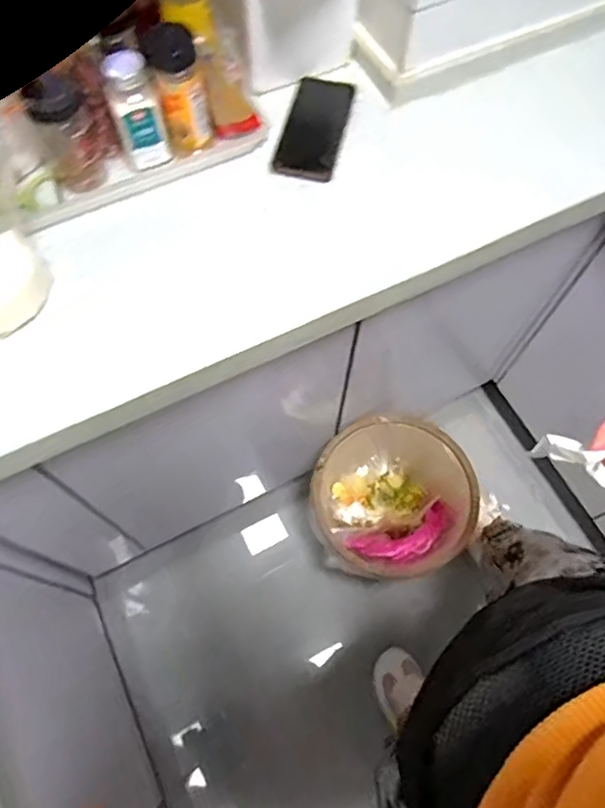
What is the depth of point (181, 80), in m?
0.629
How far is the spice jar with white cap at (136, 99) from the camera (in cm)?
65.2
